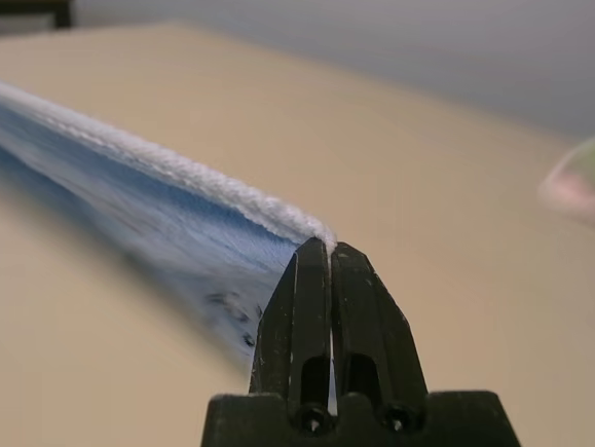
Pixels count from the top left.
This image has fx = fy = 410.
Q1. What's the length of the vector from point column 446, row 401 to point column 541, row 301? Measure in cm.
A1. 35.1 cm

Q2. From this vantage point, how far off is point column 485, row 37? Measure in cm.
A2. 99.8 cm

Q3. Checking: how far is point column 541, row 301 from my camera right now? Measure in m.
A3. 0.360 m

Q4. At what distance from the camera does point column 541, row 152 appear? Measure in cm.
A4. 73.0 cm

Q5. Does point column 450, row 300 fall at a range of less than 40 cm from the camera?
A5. yes

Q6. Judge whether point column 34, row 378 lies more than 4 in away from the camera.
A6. yes

